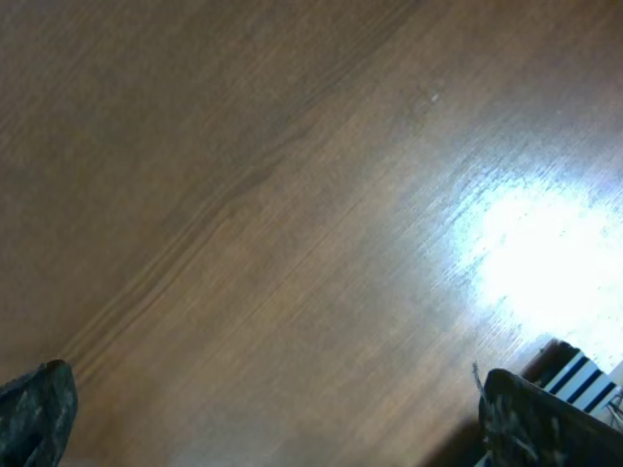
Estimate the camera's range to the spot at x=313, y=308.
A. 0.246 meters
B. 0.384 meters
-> B.
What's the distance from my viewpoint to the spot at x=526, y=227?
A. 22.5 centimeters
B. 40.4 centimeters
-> B.
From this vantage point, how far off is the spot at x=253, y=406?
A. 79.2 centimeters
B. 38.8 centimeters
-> B.
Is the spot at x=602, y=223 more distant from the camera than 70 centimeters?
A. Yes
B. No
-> B.
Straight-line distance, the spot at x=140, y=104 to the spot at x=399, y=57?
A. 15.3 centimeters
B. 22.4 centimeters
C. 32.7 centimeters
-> B.
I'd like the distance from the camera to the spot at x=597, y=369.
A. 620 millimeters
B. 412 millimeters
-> B.
